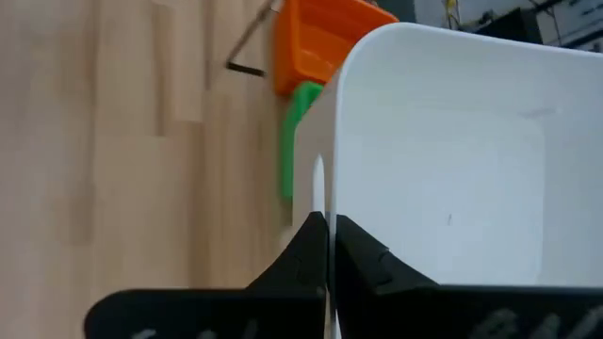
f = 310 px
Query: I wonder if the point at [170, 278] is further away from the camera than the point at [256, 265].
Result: No.
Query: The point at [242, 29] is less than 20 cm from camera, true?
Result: No.
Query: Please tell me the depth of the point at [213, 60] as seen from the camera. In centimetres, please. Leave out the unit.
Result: 47.5
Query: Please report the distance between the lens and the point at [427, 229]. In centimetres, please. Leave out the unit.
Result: 17.9
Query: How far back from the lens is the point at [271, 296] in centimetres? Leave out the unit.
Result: 3.6
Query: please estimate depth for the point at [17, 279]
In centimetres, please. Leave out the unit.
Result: 31.6
